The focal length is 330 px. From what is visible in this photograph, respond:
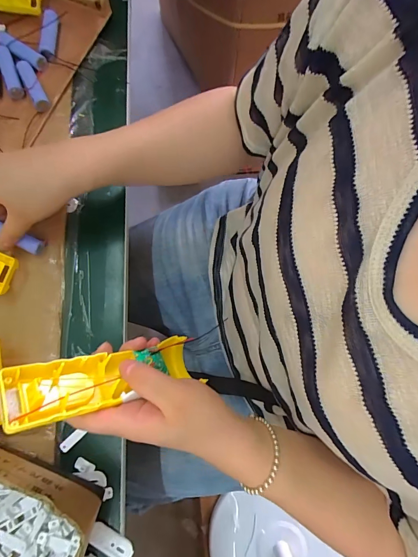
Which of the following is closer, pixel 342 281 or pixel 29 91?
pixel 342 281

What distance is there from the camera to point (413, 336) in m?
0.19

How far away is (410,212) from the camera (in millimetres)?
184

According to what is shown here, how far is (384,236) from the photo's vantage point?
194 millimetres

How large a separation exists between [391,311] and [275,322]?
9.4 centimetres

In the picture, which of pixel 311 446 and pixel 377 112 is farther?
pixel 311 446

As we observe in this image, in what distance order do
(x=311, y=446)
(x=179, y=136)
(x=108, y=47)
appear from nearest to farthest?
(x=311, y=446)
(x=179, y=136)
(x=108, y=47)

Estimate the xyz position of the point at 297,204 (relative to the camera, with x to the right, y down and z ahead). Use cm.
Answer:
(6.4, -5.4, 23.9)

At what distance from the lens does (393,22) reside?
18.0cm

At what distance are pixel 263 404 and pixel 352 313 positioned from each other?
230 millimetres

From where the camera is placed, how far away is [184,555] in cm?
93.3

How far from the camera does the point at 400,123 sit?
18.3 centimetres

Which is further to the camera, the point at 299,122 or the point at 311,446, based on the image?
the point at 311,446

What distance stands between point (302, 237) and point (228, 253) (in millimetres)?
217

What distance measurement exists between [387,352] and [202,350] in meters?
0.30

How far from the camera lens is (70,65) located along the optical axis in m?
0.41

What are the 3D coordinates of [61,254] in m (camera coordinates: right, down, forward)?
(-0.172, -0.028, 0.373)

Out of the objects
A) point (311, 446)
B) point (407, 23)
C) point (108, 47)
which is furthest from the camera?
point (108, 47)

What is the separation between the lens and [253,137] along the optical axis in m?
0.34

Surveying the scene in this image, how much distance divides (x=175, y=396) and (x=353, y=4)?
27.4 centimetres

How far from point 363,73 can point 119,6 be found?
0.43m

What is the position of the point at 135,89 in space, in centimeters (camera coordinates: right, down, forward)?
(-30.9, -78.6, 134.3)

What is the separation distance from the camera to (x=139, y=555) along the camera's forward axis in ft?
2.97
